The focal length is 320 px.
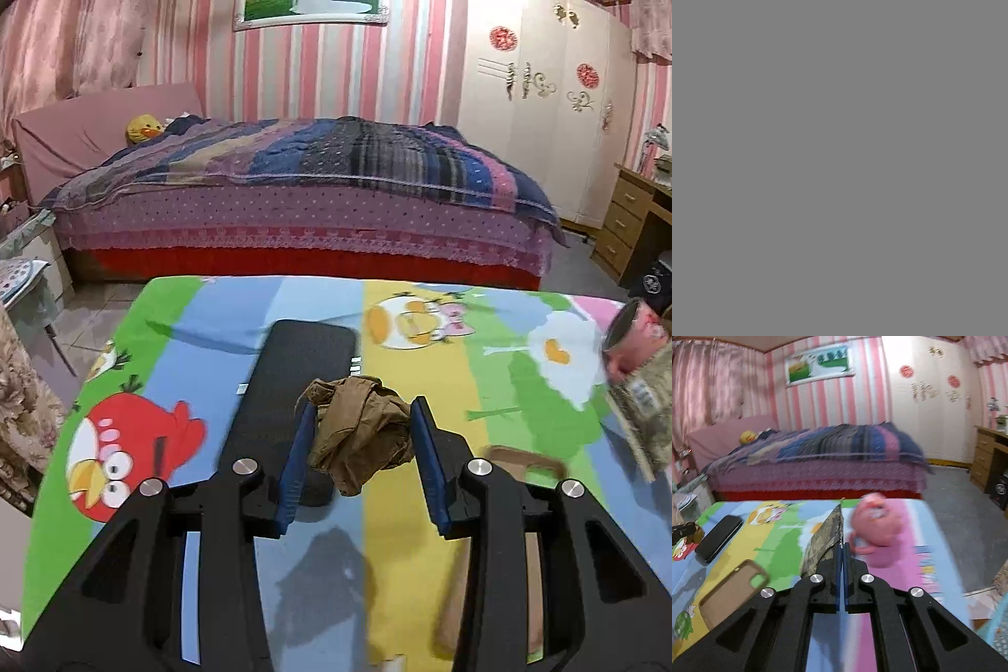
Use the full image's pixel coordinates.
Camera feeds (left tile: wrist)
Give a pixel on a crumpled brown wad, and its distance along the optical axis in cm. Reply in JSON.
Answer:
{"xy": [361, 431], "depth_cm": 10.8}

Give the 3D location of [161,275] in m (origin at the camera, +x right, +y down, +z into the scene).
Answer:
(-0.699, -0.234, 1.119)

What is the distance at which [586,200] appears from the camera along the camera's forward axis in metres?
1.868

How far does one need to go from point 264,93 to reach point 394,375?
297.6cm

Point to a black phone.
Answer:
[299, 383]

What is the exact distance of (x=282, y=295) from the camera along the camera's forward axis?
1.100 feet

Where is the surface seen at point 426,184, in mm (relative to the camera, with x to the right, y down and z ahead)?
(261, -448, 840)

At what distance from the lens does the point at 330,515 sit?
6.97 inches

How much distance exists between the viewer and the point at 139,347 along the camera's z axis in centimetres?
27.8

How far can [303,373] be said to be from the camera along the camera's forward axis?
0.794 feet

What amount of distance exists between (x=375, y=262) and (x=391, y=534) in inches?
36.33

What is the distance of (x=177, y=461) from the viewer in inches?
7.80

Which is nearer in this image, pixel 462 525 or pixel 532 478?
pixel 462 525

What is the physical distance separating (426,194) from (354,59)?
2.177 m

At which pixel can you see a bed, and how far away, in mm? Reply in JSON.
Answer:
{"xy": [299, 206], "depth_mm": 920}

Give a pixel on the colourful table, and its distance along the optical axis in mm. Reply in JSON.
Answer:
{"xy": [412, 517], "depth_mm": 174}

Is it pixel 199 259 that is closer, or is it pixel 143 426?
pixel 143 426

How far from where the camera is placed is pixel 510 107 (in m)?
1.566

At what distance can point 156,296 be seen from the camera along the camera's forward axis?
1.101 ft

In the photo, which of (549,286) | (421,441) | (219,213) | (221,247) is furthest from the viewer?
(549,286)

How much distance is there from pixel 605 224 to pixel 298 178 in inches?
81.04
